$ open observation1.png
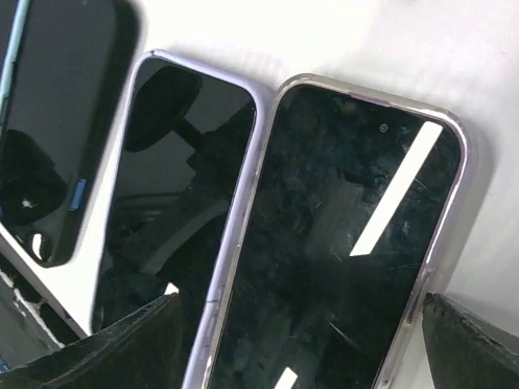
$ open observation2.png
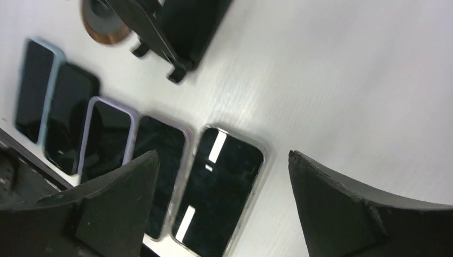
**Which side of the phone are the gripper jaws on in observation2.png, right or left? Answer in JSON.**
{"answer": "right"}

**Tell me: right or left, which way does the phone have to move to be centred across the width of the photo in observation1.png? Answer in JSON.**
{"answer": "left"}

